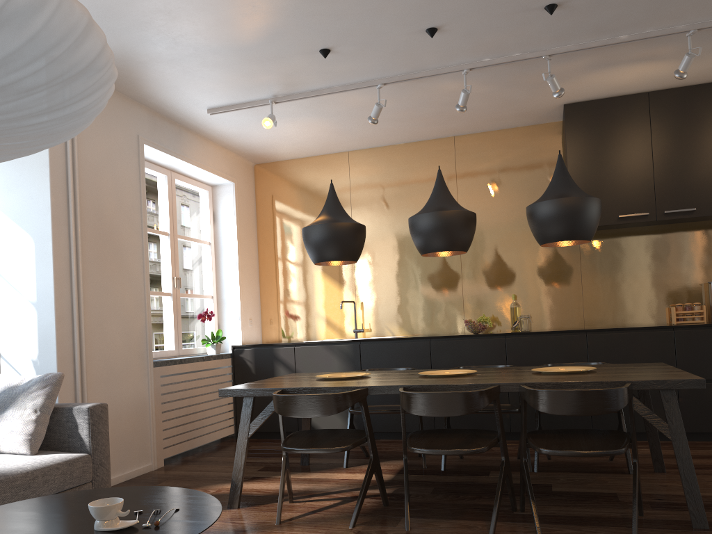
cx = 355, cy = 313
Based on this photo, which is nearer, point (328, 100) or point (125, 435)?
point (125, 435)

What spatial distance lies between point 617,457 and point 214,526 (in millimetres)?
2764

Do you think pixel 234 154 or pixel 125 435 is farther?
pixel 234 154

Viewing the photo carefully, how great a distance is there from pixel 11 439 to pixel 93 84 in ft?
7.81

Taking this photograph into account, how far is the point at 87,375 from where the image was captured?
404cm

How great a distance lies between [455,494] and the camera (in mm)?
3565

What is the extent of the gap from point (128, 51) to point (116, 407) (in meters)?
2.35

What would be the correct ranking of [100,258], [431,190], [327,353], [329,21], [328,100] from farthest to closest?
[431,190] → [327,353] → [328,100] → [100,258] → [329,21]

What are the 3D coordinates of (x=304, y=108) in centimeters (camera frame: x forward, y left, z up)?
(499, 42, 166)

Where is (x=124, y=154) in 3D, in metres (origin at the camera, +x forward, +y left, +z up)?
(4.52, 1.70, 1.17)

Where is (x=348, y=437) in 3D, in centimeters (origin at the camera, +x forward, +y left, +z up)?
(332, 4, -67)

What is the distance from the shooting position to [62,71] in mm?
1247

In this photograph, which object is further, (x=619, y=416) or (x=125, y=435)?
(x=125, y=435)

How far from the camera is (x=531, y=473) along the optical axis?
12.9 feet

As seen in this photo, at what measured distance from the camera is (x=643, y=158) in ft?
16.3

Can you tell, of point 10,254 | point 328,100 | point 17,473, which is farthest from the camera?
point 328,100

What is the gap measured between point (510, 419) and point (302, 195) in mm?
3070

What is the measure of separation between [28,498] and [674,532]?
2935mm

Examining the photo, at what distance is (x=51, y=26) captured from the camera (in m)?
1.13

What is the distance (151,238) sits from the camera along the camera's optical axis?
1943 inches

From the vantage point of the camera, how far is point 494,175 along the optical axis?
5.80 m

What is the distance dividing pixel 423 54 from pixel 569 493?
291 centimetres

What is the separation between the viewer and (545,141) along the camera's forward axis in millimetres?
5663
